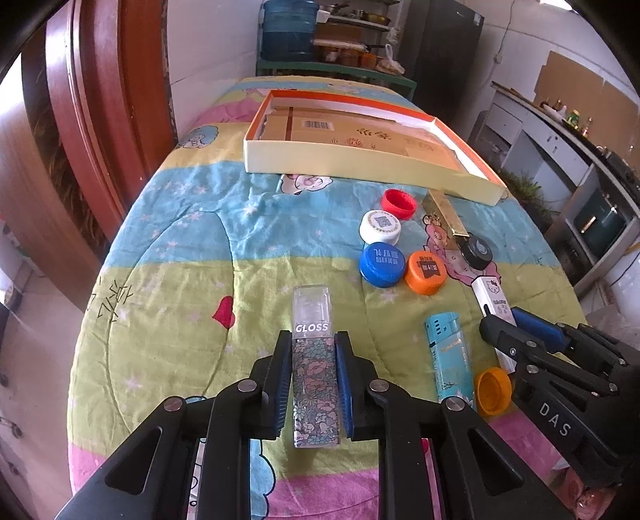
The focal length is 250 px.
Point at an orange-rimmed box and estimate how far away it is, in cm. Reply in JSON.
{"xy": [323, 134], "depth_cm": 26.4}
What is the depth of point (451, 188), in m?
0.228
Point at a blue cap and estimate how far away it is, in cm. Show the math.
Location: (383, 264)
Opposite edges: (360, 257), (404, 272)
Span in the image = sqrt((404 - 360)^2 + (272 - 257)^2) = 46 px
Physical span: about 3.0 cm
Depth = focal length * physical span / span in the image = 250 * 3.0 / 46 = 16.3 cm
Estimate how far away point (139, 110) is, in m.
0.176
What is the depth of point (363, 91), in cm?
52.4
